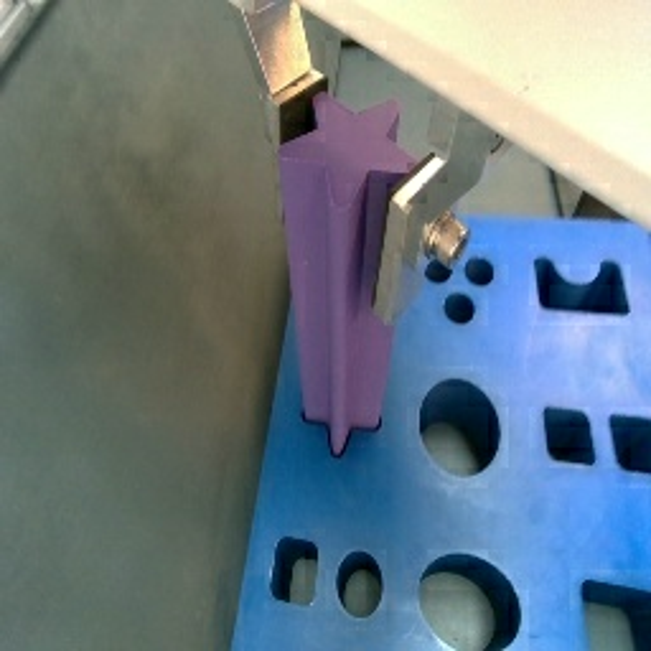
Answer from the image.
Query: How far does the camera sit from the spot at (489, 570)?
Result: Around 196 mm.
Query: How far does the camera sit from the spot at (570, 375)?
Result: Around 222 mm.
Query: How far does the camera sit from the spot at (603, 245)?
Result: Around 254 mm.
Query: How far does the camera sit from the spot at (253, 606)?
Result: Around 196 mm.
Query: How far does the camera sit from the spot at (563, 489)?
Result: Around 199 mm.
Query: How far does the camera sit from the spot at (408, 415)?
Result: Around 225 mm.
